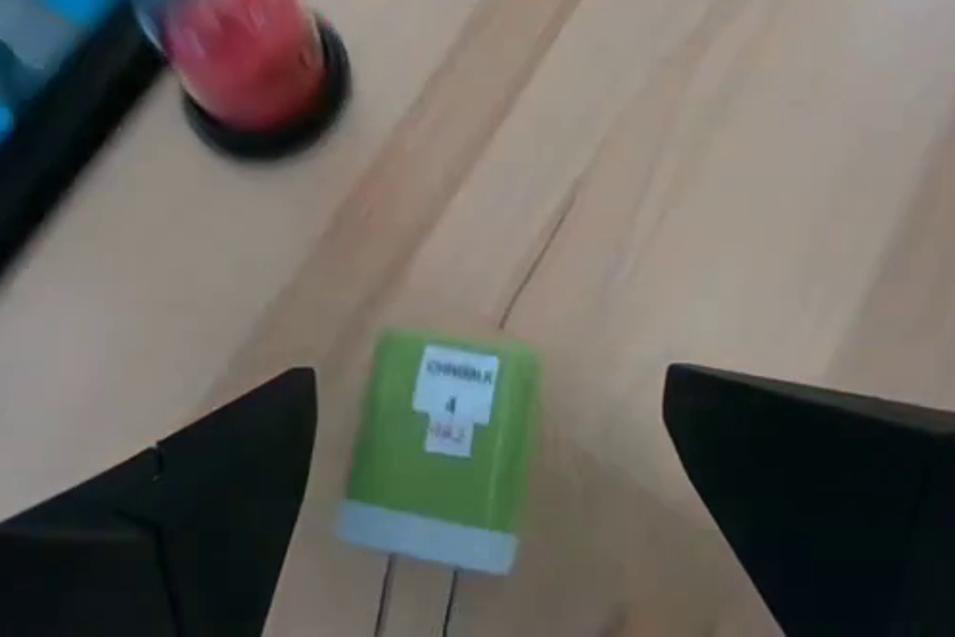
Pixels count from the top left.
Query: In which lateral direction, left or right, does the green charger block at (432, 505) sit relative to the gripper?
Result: left
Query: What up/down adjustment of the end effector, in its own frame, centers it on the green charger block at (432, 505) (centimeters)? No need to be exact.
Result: down by 2 cm
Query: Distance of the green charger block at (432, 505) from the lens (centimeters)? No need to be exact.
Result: 11 cm
